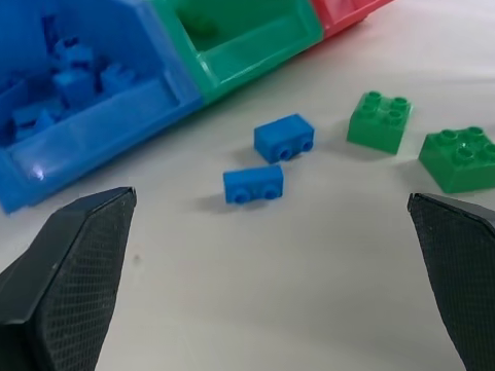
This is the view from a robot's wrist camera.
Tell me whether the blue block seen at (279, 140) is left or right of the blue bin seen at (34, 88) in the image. Right
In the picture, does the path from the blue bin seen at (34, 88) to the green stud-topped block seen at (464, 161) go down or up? Down
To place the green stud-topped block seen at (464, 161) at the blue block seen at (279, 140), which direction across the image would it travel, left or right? Left
